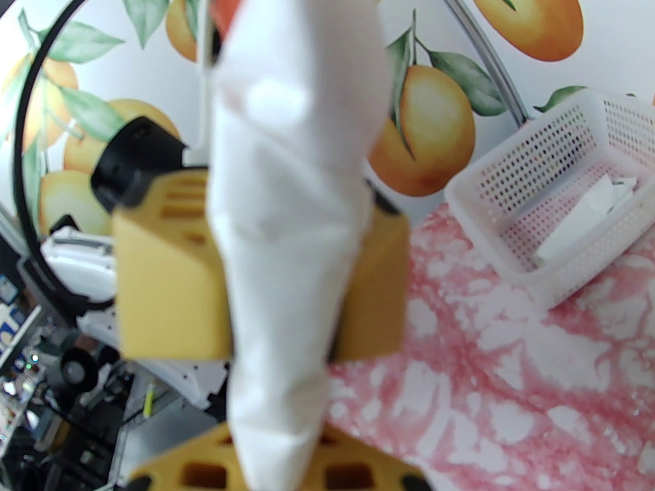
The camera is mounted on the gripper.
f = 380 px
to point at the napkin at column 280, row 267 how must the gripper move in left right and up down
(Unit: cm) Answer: left 0.2 cm, then up 6.0 cm
